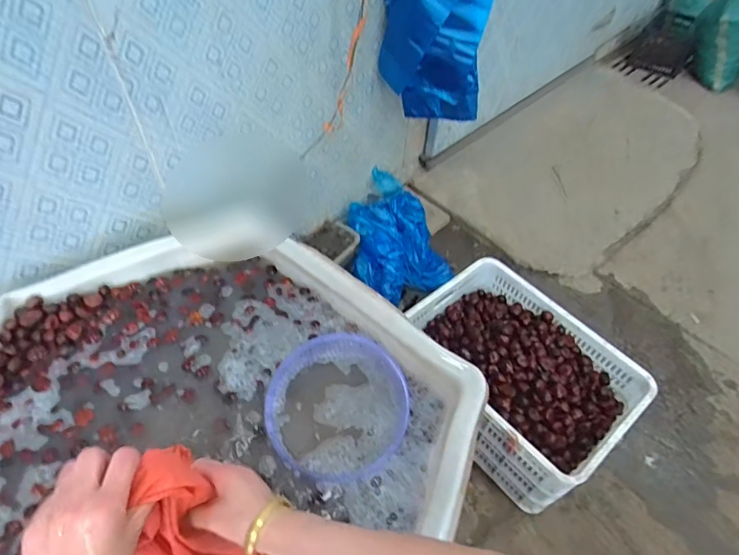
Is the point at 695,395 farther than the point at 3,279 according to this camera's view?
Yes

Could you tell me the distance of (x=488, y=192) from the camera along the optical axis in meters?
2.16

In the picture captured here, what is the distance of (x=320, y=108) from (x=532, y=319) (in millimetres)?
970

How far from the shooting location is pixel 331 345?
104.2 cm

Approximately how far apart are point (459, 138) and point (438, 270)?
0.69m

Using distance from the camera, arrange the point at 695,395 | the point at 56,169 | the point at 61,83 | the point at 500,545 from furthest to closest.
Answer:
the point at 695,395, the point at 500,545, the point at 56,169, the point at 61,83

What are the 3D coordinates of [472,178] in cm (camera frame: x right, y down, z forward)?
(47.9, -46.3, 215.9)

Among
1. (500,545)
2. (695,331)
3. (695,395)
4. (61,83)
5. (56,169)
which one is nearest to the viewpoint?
(61,83)

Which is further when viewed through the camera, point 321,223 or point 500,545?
point 321,223

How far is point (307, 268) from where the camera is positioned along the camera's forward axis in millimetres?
1096

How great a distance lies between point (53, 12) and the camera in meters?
0.88

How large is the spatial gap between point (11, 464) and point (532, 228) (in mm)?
1822

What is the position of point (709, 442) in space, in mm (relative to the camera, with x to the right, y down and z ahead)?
(1132, 549, 1540)

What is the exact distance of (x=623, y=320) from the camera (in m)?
1.82

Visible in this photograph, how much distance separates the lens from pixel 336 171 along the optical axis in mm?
1813

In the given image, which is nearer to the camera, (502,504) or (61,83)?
(61,83)

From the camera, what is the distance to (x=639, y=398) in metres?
1.31

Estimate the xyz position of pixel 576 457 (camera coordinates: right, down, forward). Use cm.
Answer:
(55.5, 48.4, 124.0)

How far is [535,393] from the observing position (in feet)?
4.22

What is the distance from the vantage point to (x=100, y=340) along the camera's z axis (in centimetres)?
107.1

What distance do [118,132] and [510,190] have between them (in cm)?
174.7

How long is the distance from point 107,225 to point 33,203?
0.18 meters

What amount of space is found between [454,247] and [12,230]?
154.3 centimetres
